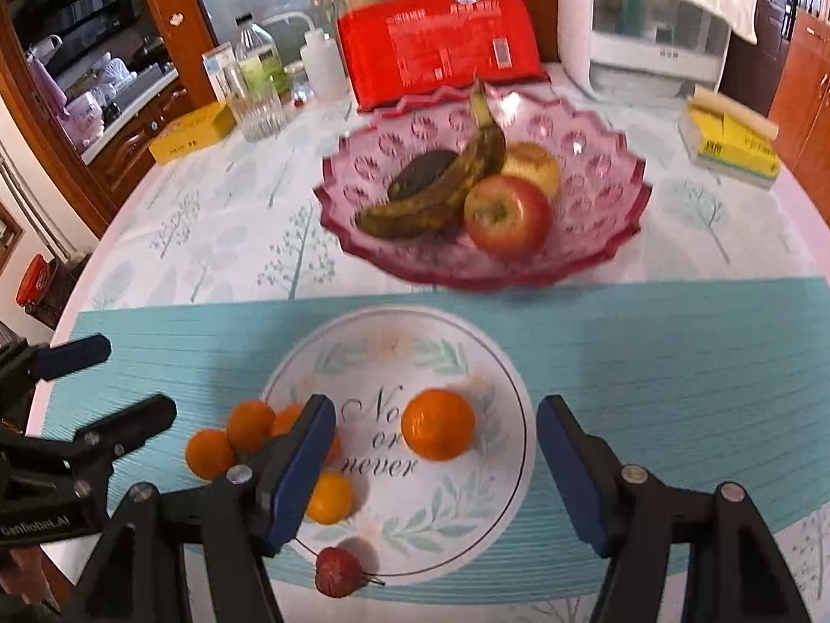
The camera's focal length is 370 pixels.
If you measured straight from the red apple seen at column 505, row 211 to the red package seen at column 426, row 43 with a ruler, what would you get in centimeters? -> 34.5 cm
Could you tell me whether the red apple seen at column 505, row 211 would fit into a gap 9 cm wide? -> yes
how far away is the red package seen at column 426, row 43 from the camera in this shot
[centimeters] -> 41.3 cm
Is the red berry seen at column 339, row 574 farther from the camera than the red apple seen at column 505, row 211, or is it the other way around? -> the red apple
